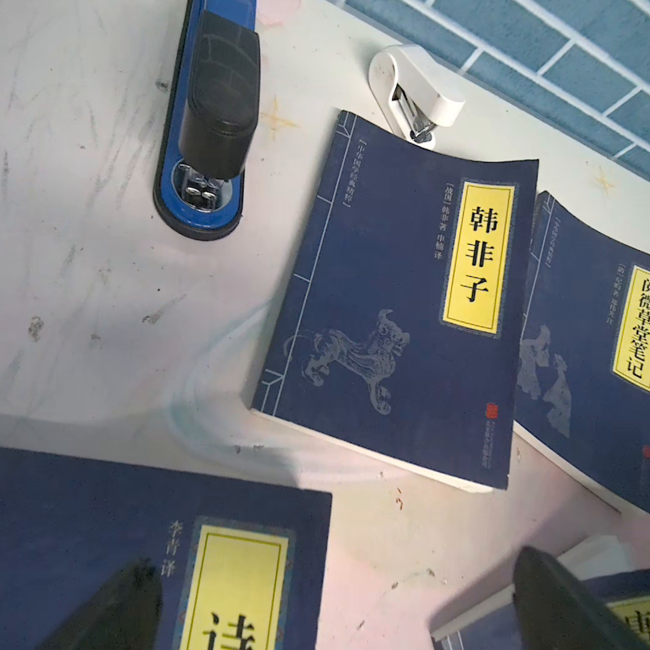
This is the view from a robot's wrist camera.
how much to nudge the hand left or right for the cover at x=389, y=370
0.03 m right.

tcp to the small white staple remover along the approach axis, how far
0.23 m.

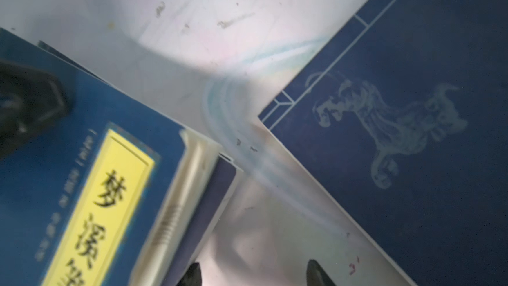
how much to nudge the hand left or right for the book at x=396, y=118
0.07 m right.

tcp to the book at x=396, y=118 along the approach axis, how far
0.03 m.

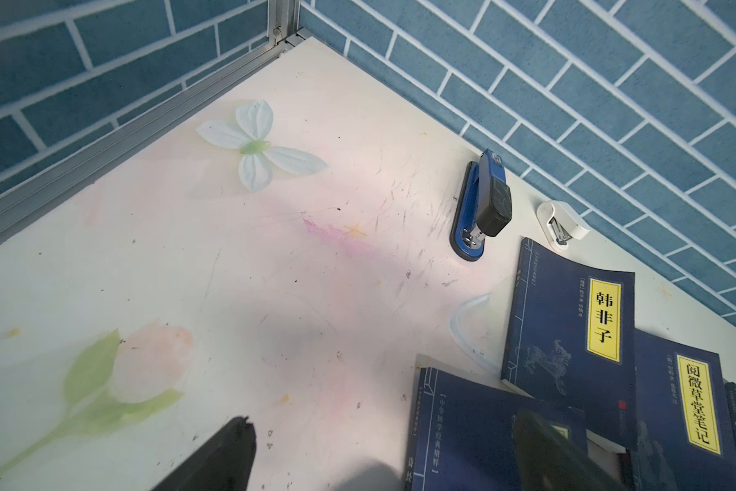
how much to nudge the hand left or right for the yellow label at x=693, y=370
0.37 m right.

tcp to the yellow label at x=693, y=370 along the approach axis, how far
0.17 m.

